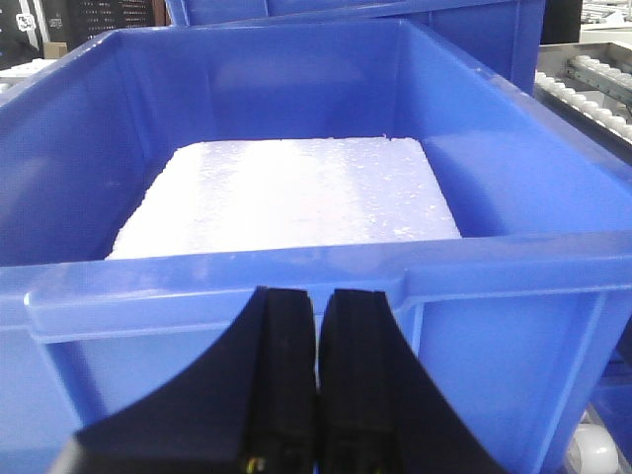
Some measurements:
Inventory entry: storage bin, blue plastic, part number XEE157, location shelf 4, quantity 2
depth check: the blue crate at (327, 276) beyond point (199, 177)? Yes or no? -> no
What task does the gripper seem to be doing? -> Picking from or placing into a bin
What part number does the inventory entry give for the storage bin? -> The part number given for the storage bin is XEE157.
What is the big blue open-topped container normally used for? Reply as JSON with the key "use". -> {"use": "holding, storing and carrying items"}
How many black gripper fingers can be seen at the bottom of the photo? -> There are two black gripper fingers.
